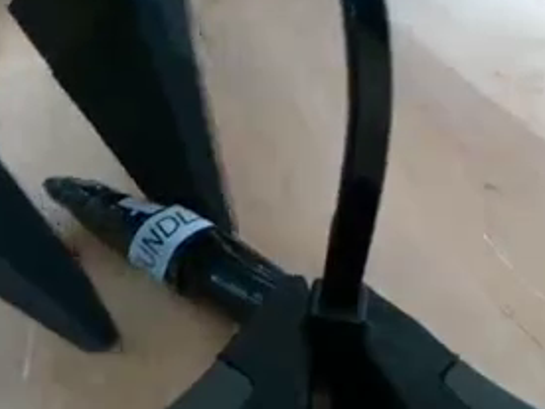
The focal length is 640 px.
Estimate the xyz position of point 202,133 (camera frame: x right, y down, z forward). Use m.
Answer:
(-0.014, -0.015, 0.131)

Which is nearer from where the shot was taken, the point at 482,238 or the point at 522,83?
the point at 482,238

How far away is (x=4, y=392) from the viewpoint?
0.375 feet

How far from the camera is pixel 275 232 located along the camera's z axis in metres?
0.141

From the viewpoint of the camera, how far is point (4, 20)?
0.233 m

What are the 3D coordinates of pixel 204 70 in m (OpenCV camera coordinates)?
(-0.021, -0.041, 0.195)

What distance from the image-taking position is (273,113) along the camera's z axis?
0.174 meters

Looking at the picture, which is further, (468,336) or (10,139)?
(10,139)

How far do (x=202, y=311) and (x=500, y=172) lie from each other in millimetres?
76

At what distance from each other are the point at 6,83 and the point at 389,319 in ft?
0.523

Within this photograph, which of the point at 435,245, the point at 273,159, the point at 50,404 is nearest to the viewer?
the point at 50,404

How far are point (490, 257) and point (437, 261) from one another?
1.1 centimetres

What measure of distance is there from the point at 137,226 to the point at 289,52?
0.299ft

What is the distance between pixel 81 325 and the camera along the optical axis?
0.379ft

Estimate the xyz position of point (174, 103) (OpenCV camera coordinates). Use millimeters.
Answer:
(-19, -20, 126)

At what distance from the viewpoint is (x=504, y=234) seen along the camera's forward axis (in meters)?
0.135

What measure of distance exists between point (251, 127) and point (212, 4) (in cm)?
7.8

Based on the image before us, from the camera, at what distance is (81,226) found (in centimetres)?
14.7

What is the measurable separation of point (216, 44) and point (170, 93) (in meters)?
0.085

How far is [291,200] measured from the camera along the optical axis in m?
0.147

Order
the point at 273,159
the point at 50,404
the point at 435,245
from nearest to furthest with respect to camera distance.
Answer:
the point at 50,404 < the point at 435,245 < the point at 273,159

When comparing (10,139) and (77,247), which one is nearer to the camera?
(77,247)

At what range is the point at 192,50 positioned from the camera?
0.130m
